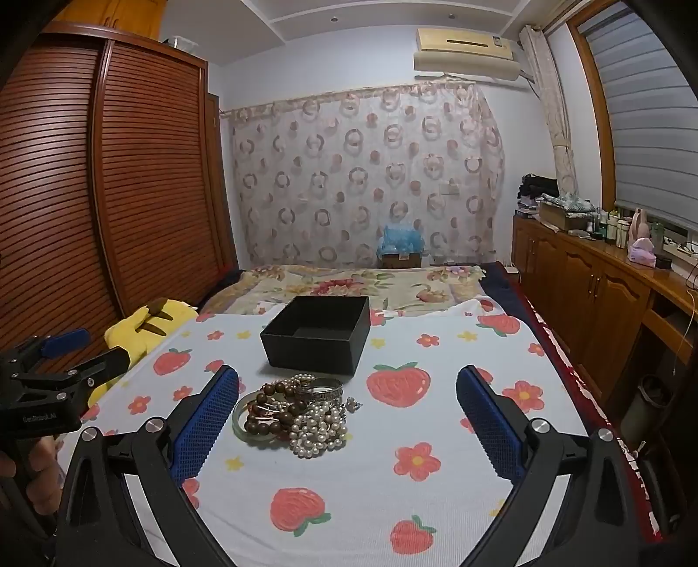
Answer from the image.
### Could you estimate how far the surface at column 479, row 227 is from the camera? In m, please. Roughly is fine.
1.98 metres

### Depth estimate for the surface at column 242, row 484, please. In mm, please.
196 millimetres

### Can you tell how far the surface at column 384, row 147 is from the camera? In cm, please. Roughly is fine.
191 centimetres

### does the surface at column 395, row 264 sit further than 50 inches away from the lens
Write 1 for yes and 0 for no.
1

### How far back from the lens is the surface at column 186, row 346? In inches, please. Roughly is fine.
17 inches

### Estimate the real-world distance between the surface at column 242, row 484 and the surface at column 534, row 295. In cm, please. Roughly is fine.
210 centimetres

